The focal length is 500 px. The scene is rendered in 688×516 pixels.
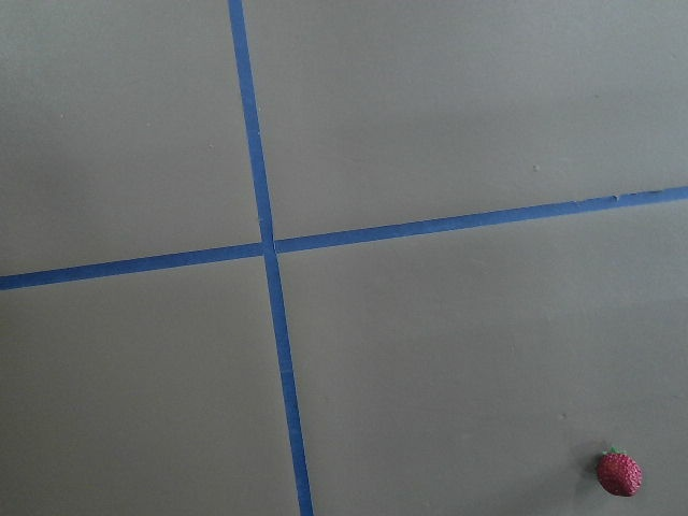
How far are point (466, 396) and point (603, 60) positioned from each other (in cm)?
27.5

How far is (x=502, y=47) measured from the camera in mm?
374

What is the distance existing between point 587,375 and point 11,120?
47.0 centimetres

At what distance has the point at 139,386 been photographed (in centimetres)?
37.1

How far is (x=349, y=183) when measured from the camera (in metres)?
0.37

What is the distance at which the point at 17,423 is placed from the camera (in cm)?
36.9

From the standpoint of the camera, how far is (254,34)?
1.198ft

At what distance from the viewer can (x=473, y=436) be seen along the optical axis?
38.3 cm

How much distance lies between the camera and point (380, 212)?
0.37 meters

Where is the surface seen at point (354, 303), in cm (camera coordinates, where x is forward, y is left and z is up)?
(37.6, -0.7, -3.2)

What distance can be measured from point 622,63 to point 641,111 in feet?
0.13

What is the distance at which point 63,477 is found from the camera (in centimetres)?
37.1

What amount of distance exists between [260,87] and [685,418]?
41.4 cm

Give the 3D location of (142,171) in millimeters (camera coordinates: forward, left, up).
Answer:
(366, 148, 65)

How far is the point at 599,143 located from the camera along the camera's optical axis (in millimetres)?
379

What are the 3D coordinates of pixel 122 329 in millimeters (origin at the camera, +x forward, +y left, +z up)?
(369, 164, -51)

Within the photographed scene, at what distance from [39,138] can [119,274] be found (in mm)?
114

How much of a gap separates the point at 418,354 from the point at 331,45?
0.24 m
